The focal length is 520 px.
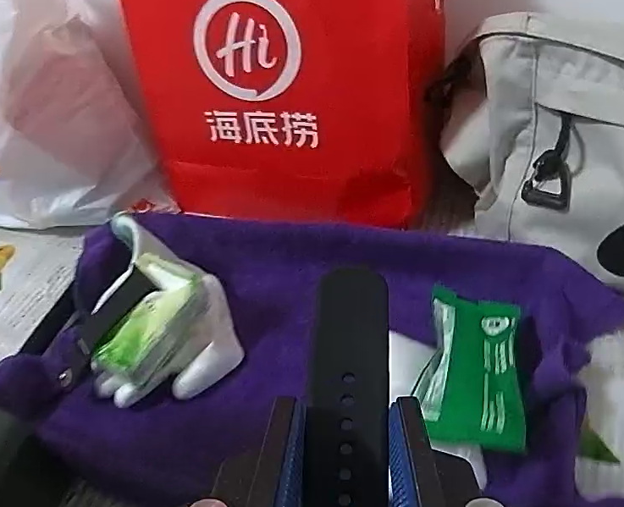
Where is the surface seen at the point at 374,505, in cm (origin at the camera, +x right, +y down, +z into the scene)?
(1.3, 5.3, 10.1)

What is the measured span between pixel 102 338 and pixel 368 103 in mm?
227

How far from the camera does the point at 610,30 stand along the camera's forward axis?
0.881ft

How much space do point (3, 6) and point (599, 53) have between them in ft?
1.40

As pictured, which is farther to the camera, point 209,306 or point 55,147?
point 55,147

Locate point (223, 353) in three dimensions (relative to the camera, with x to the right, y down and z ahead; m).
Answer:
(-0.054, 0.060, 0.308)

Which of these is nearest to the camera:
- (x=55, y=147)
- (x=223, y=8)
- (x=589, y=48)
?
(x=589, y=48)

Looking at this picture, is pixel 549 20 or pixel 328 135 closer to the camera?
pixel 549 20

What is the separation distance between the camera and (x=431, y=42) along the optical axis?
1.159 feet

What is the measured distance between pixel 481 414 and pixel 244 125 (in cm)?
27.3

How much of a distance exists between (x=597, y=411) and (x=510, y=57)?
22.7 centimetres

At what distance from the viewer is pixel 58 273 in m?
0.42

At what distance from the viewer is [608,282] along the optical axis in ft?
1.04

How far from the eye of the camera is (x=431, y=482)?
0.265 feet

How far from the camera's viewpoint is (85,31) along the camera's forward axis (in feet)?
1.43

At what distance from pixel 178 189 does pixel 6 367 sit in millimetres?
232

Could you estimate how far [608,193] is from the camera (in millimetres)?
291

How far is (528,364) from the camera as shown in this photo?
25.7 cm

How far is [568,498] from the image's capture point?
0.19 m

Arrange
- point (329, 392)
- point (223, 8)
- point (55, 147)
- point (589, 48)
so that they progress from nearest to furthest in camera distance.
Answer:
point (329, 392) → point (589, 48) → point (223, 8) → point (55, 147)

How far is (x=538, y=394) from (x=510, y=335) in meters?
0.04

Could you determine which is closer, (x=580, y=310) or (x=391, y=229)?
(x=580, y=310)

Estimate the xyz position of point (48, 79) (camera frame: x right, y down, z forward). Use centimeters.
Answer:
(-22.1, -14.6, 37.9)
